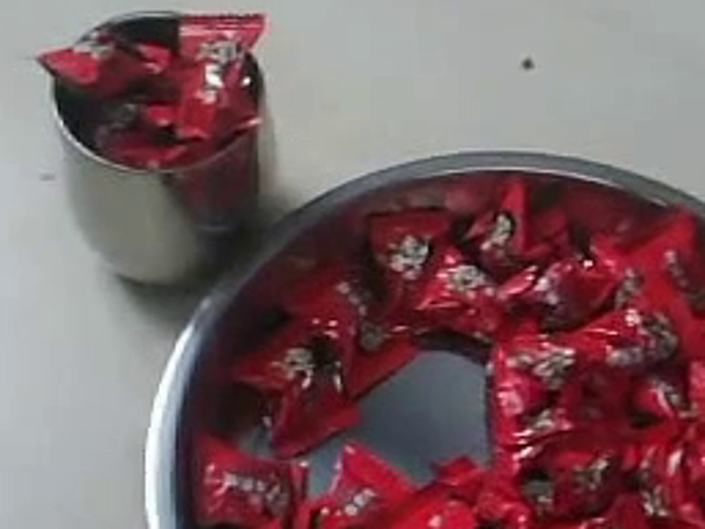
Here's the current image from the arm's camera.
The estimated depth of the spot at (297,269) from the camera is 18 inches.
The photo places the spot at (492,289) at a depth of 18 inches.
As the crow flies, the spot at (599,119) to the spot at (45,316) is 9 inches.
From the lens, the spot at (305,190) is about 20 inches away.
In this image, the depth of the spot at (665,382) is roughly 17 inches.
The vector from the spot at (665,382) to the spot at (305,190) has a length of 6 inches.
In camera coordinates, the spot at (45,316) has a depth of 19 inches.
The segment joining the spot at (492,289) and the spot at (648,111) has a length of 5 inches.
